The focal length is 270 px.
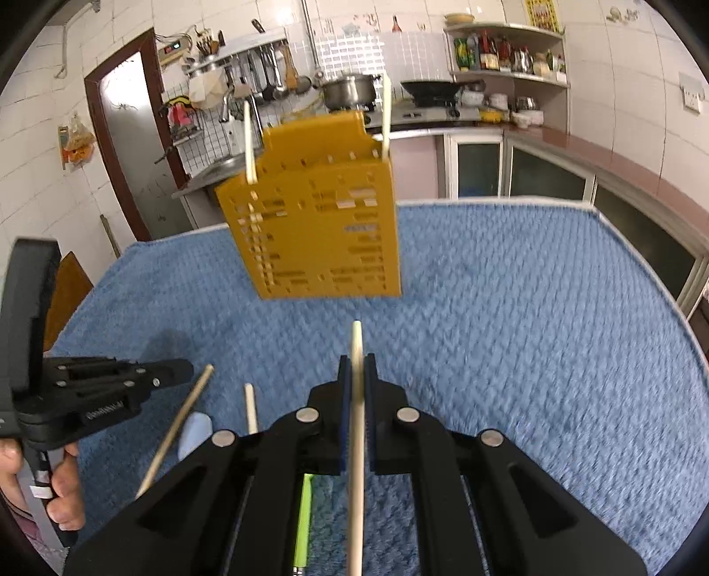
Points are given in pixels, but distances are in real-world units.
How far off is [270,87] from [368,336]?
4.837 ft

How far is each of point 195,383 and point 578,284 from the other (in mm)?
411

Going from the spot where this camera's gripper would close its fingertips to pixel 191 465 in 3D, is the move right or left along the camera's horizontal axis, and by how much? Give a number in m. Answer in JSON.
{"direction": "left", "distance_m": 0.045}

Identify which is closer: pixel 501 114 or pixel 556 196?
pixel 556 196

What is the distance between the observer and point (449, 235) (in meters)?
0.331

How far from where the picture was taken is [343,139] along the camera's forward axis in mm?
239

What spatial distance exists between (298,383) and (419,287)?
148 millimetres

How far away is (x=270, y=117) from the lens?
4.097 ft

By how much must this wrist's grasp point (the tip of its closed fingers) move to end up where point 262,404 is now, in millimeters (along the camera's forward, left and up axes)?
(63, 74, -52)

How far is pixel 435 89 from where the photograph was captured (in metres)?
0.992

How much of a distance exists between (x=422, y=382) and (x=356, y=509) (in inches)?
4.72

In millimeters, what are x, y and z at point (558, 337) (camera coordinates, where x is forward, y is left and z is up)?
(191, -181, -41)

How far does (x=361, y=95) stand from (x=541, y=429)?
1.294 metres

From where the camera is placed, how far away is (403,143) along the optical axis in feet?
3.403

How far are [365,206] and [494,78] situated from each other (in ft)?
6.238

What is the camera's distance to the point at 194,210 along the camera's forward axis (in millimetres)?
1041

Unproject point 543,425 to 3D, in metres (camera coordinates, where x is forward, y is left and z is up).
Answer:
(0.141, -0.133, -0.095)

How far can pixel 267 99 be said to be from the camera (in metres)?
1.143

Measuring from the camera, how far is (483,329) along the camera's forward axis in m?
0.215

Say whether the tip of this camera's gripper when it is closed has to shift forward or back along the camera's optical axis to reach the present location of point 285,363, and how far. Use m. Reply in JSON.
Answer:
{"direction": "forward", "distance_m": 0.092}

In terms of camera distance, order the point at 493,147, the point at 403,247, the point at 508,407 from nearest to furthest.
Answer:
the point at 508,407, the point at 403,247, the point at 493,147

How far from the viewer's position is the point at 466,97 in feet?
3.945

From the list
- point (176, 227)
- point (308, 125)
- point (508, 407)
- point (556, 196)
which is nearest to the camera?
point (508, 407)

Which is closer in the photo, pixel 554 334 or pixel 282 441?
pixel 282 441

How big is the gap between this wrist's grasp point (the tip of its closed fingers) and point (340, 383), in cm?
3.0

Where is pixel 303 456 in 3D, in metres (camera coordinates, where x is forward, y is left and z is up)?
(0.067, 0.015, -0.047)

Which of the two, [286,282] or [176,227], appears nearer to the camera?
[286,282]
